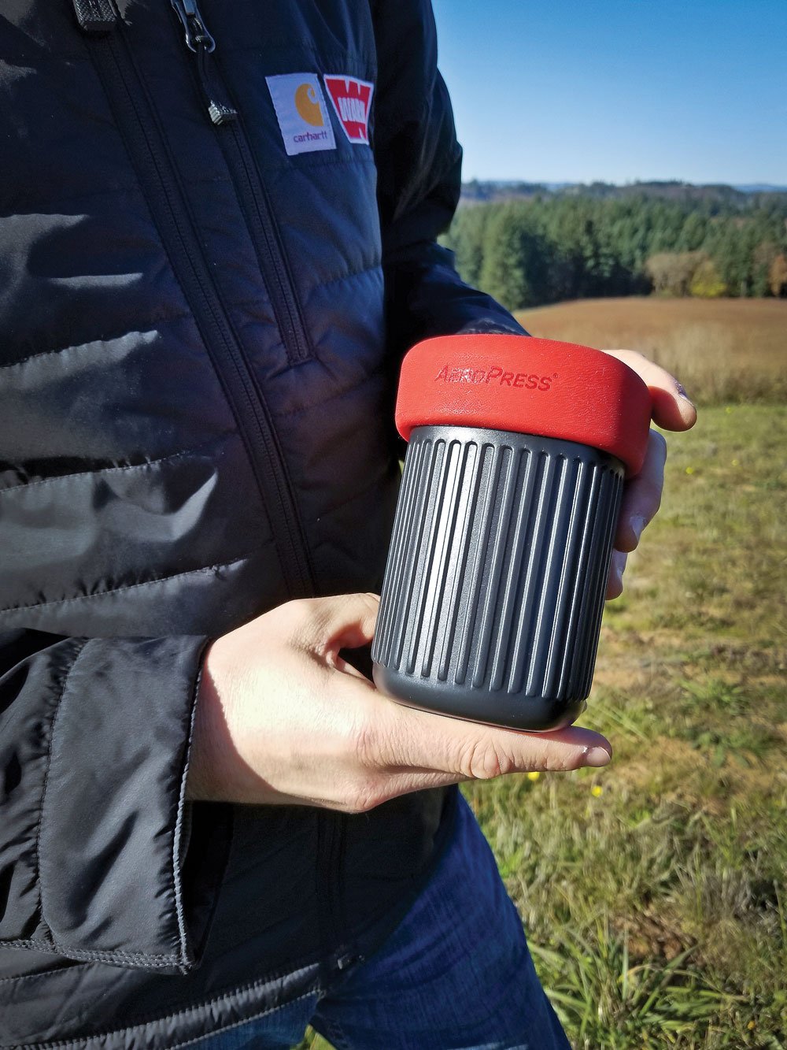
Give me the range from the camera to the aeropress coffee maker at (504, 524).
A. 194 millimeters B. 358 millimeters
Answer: B
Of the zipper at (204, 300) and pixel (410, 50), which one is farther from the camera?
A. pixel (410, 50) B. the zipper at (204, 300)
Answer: A
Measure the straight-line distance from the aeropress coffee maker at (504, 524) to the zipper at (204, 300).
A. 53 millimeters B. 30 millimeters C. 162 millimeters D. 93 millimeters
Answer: C
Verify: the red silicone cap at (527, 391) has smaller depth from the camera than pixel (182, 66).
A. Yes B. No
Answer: A
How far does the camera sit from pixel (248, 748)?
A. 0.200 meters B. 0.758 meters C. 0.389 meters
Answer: C
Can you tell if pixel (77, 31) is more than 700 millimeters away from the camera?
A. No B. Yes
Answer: A
